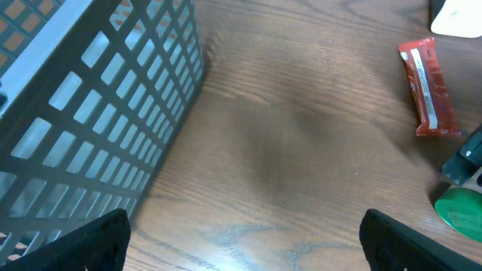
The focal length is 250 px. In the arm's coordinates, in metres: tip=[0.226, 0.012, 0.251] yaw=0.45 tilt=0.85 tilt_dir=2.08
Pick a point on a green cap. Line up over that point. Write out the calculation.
Green cap: at (459, 203)
Going straight down, the gripper lands at: (252, 232)
Error right in the image ≈ 0.248 m
Error up in the image ≈ 0.032 m
Image right, in the arm's axes = (cos(yaw), sin(yaw)) = (cos(0.45), sin(0.45)) = (0.900, 0.435)
Image up, in the arm's axes = (-sin(yaw), cos(yaw)) = (-0.435, 0.900)
Move = error right × image right + error up × image up = 0.248 × (0.900, 0.435) + 0.032 × (-0.435, 0.900) = (0.209, 0.137) m
Target = tip + move = (0.226, 0.012) + (0.209, 0.137) = (0.435, 0.149) m
Length of the move = √(0.209² + 0.137²) = 0.250 m
Already lined up (within 0.02 m)? 0.250 ≥ 0.02, so no
